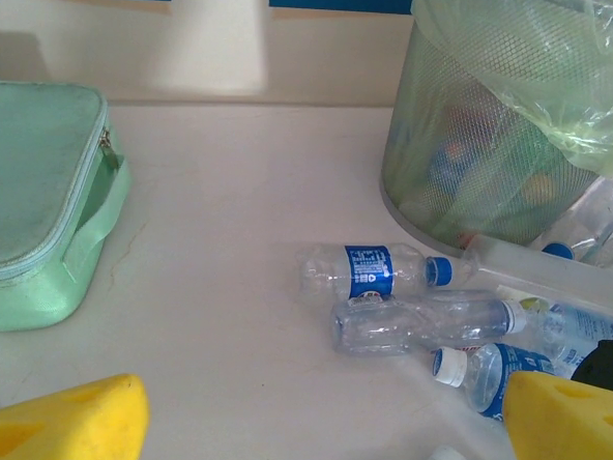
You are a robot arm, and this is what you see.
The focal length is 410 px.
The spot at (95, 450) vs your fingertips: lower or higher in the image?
Lower
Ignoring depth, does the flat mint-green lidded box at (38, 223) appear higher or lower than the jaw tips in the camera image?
Higher
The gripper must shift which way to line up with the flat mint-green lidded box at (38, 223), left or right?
Left
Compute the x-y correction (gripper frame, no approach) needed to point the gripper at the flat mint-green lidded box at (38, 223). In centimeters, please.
Left: 23.4 cm, then down: 5.8 cm
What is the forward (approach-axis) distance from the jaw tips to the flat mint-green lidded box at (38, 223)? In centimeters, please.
23.6 cm
